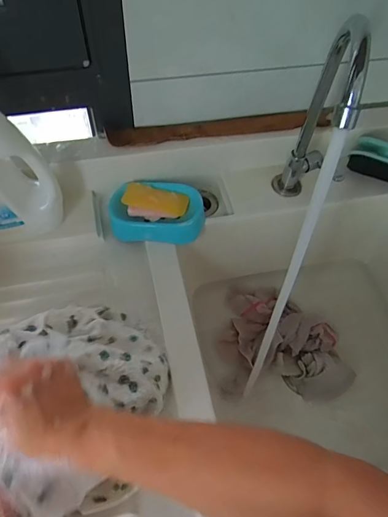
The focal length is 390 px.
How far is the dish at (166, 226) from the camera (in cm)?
60.0
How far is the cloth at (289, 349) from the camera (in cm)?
68.2
